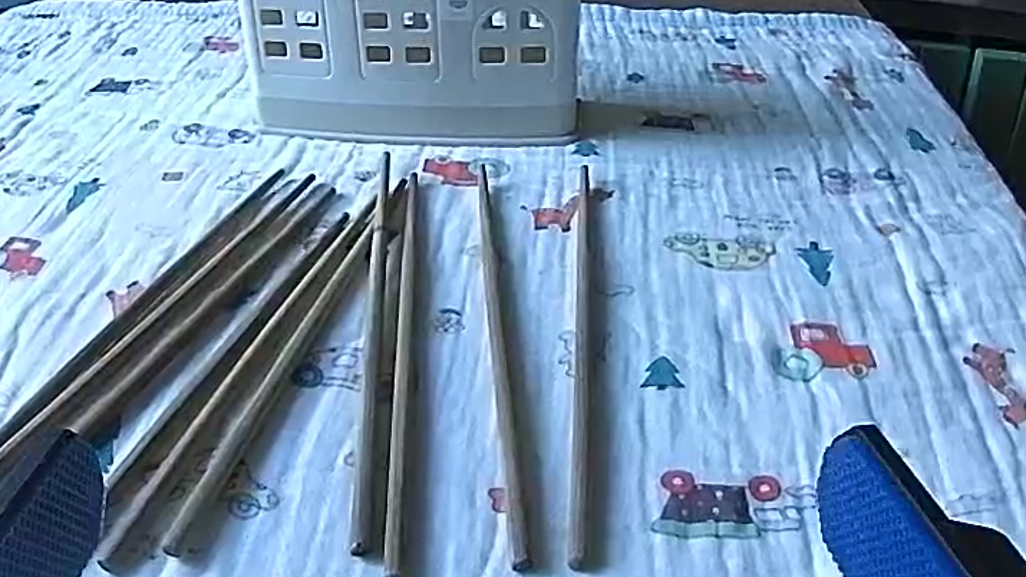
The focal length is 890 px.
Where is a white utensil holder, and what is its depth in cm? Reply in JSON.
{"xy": [411, 5], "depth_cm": 46.2}
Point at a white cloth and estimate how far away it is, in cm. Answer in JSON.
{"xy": [817, 257], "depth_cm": 38.7}
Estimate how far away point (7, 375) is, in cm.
33.8
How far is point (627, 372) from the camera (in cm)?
33.3
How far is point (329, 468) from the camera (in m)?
0.297
